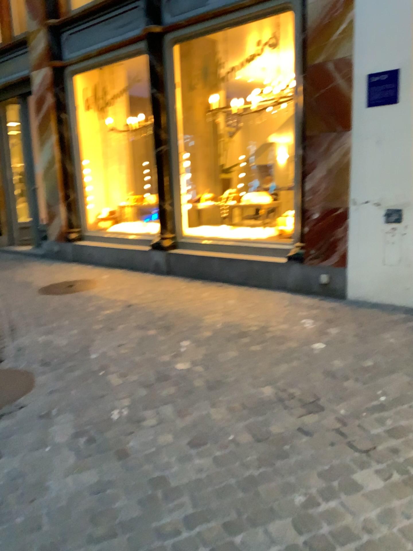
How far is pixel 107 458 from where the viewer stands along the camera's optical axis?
2.15 metres

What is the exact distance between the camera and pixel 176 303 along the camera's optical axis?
4.61 meters

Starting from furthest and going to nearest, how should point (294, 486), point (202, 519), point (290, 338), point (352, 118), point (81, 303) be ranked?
point (81, 303), point (352, 118), point (290, 338), point (294, 486), point (202, 519)

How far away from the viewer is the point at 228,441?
2.21 m

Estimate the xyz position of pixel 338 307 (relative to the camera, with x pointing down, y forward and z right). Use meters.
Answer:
(0.35, 4.24, 1.22)

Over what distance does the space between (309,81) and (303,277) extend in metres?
1.94

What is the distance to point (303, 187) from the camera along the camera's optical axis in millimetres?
4848

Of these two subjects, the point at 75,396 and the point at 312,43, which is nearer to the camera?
the point at 75,396

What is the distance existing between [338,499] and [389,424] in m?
0.64

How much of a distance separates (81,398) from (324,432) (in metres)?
1.43

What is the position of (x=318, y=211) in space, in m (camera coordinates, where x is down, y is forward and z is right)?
(-0.59, 4.64, 1.14)

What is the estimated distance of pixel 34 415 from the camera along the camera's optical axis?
2607 millimetres

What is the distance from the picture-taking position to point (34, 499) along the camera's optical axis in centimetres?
190

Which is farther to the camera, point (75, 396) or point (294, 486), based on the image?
point (75, 396)

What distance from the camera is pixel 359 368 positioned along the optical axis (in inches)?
115

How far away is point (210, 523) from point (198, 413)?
31.5 inches

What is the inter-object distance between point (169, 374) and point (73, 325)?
152 centimetres

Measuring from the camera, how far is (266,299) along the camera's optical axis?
4578 mm

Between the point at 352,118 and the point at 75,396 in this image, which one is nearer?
the point at 75,396

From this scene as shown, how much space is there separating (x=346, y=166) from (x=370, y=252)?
0.84 meters

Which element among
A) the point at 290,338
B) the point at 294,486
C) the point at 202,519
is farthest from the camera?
the point at 290,338

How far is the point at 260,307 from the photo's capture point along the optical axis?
432 cm

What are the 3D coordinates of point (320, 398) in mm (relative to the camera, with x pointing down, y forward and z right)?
(722, 2578, 645)
